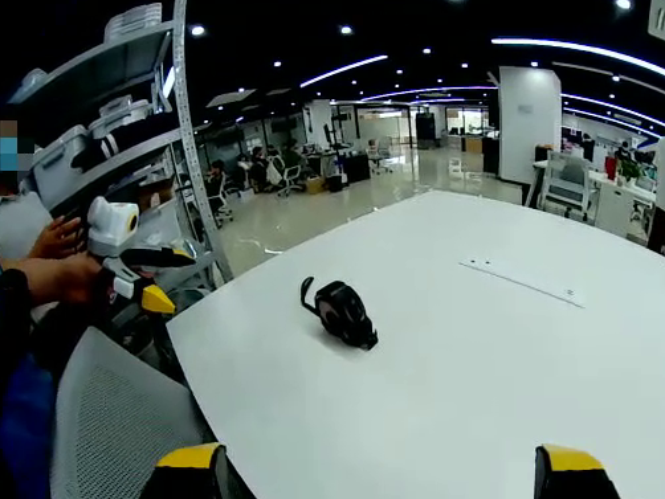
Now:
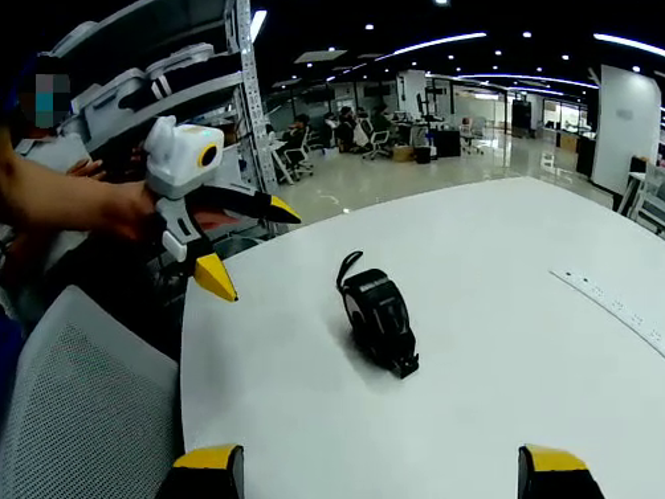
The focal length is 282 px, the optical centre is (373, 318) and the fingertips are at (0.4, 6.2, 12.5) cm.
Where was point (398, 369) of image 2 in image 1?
[365, 345]
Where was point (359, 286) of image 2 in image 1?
[330, 293]
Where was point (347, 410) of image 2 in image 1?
[334, 384]
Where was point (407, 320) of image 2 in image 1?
[364, 311]
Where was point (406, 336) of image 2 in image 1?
[365, 321]
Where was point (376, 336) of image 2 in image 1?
[347, 325]
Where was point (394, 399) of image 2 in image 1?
[366, 366]
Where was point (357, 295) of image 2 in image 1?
[329, 299]
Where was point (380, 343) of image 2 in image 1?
[351, 329]
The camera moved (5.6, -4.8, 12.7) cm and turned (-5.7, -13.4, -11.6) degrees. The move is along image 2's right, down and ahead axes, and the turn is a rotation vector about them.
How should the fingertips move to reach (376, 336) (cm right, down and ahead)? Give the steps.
In image 1: (347, 325)
Lens distortion: small
Corrected for the turn = (347, 325) rotated by (5.7, 13.4, 11.6) degrees = (415, 298)
Disparity in x = 415 - 376 = 39 px
Pixels from centre = 415 - 373 = 42 px
Depth = (focal length · move right - pixels from centre · move ahead) / disparity = (282 · 5.6 - 42 · 12.7) / 39 = (1579.2 - 533.4) / 39 = 1045.8 / 39 = 26.8 cm
Right of the camera = (x - centre x) · depth / focal length = (376 - 373) · 26.8 / 282 = 0.3 cm
Down from the camera = (y - centre y) · depth / focal length = (336 - 318) · 26.8 / 282 = 1.7 cm
Offset = (right, down, depth) - fingertips = (0.3, 1.7, 26.8) - (0.4, 6.2, 12.5) = (-0.1, -4.5, 14.3) cm
Between the fingers? no
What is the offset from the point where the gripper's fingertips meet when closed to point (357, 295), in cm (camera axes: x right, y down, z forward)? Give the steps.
In image 1: (329, 299)
Lens distortion: small
Corrected for the turn = (329, 299) rotated by (5.7, 13.4, 11.6) degrees = (402, 269)
Disparity in x = 402 - 357 = 45 px
Pixels from centre = 402 - 373 = 29 px
Depth = (focal length · move right - pixels from centre · move ahead) / disparity = (282 · 5.6 - 29 · 12.7) / 45 = (1579.2 - 368.3) / 45 = 1210.9 / 45 = 26.9 cm
Right of the camera = (x - centre x) · depth / focal length = (357 - 373) · 26.9 / 282 = -1.5 cm
Down from the camera = (y - centre y) · depth / focal length = (295 - 318) · 26.9 / 282 = -2.2 cm
Offset = (right, down, depth) - fingertips = (-1.5, -2.2, 26.9) - (0.4, 6.2, 12.5) = (-1.9, -8.4, 14.4) cm
Between the fingers? no
